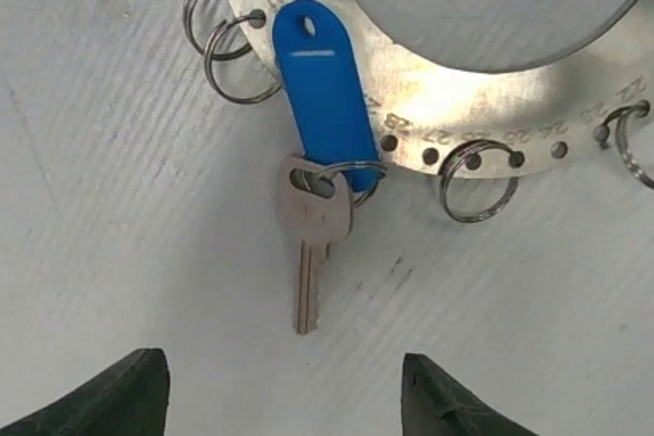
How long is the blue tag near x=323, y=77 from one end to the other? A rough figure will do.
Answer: About 0.04 m.
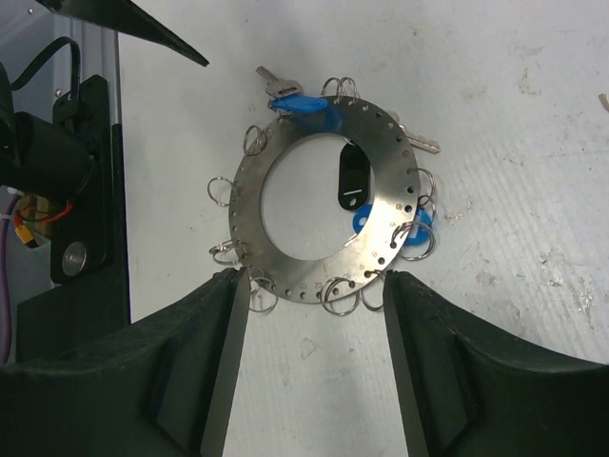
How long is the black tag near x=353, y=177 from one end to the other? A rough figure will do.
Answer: About 0.04 m.
